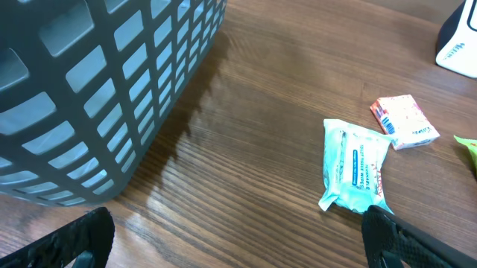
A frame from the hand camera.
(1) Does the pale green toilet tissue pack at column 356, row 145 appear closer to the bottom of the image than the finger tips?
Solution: no
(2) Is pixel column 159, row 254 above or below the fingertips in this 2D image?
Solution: below
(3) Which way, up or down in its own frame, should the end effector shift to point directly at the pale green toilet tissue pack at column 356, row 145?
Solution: down
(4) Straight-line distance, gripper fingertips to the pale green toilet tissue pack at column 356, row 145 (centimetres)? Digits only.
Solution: 22.9
